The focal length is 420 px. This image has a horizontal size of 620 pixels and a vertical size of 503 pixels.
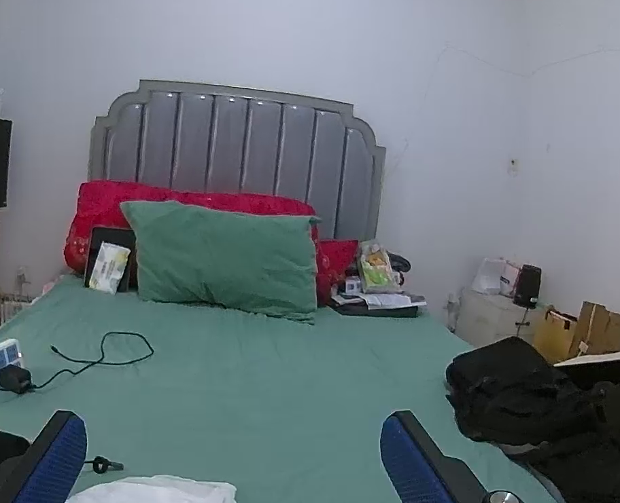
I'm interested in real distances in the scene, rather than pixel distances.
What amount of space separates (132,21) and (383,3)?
1.353m

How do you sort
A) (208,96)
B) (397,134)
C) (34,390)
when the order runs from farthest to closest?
1. (397,134)
2. (208,96)
3. (34,390)

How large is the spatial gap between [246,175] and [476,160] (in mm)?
1398

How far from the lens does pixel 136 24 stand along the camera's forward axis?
5.768 feet

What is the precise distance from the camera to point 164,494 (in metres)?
0.462

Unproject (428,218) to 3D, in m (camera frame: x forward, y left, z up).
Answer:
(2.362, -0.688, 0.196)

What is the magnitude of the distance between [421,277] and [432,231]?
0.278 metres

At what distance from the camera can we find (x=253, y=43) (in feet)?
6.346

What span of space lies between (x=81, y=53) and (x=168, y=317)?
1476 mm

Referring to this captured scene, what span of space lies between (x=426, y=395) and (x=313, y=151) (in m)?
1.402

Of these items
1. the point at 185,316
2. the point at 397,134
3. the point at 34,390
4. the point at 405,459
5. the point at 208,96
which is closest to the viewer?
the point at 405,459

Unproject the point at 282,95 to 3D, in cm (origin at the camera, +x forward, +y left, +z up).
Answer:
(197.8, 11.2, 77.3)

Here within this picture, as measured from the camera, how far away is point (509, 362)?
0.929m

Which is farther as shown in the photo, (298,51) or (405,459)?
(298,51)

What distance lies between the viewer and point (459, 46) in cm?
223.1

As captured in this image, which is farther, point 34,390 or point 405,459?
point 34,390

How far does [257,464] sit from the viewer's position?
1.973ft

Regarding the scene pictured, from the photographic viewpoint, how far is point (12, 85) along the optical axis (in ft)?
5.321

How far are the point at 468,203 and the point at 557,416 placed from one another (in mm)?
1900

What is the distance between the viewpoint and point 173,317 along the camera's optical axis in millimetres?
1223

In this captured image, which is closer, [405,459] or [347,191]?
[405,459]

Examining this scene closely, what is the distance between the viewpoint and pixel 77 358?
2.720 feet

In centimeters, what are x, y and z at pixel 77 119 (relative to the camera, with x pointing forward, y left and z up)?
(176.2, 110.1, 68.6)
